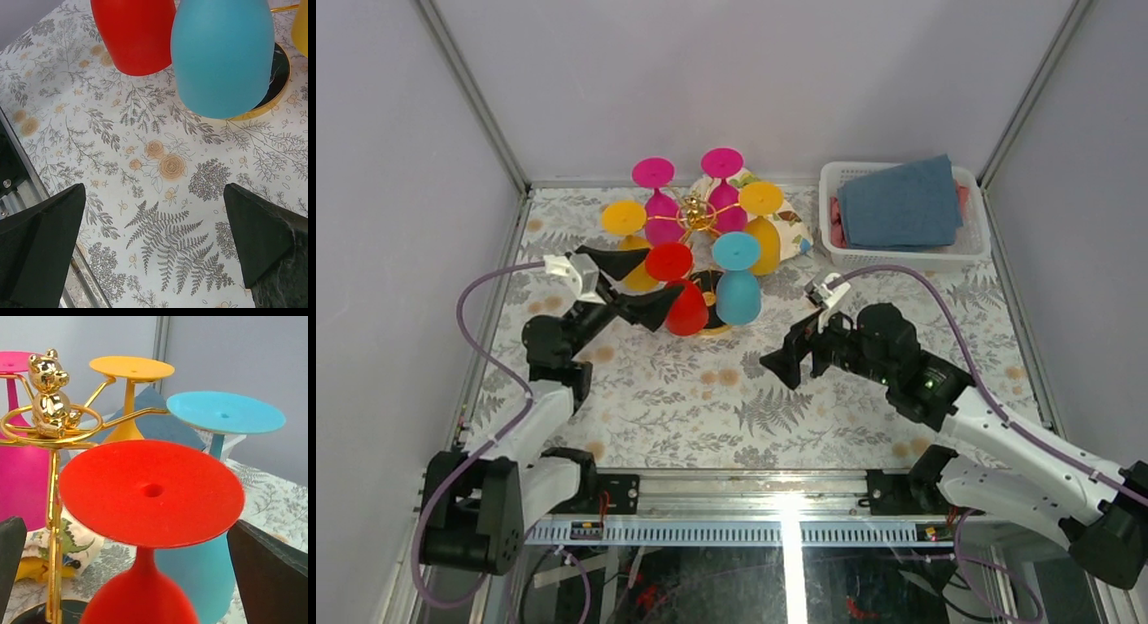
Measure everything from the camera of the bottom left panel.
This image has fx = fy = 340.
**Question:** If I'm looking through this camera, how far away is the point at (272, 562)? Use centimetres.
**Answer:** 10.6

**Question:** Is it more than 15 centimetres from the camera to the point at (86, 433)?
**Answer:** yes

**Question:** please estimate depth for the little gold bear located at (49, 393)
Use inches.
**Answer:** 7.8

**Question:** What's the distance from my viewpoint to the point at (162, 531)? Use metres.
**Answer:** 0.111

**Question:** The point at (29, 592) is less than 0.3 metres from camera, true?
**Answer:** no

